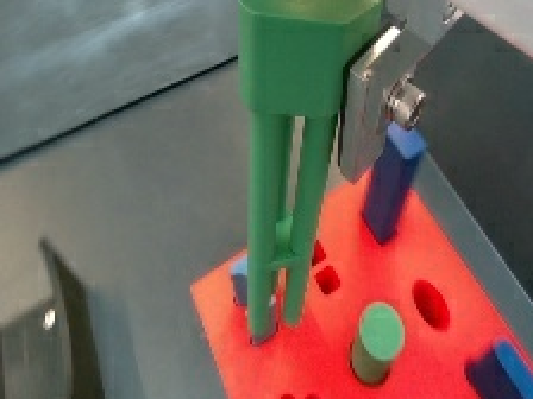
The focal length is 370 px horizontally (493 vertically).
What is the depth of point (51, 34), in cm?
45.7
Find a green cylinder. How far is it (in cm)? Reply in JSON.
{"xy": [379, 340], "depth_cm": 26.8}
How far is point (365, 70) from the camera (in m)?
0.107
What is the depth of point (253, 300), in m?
0.191
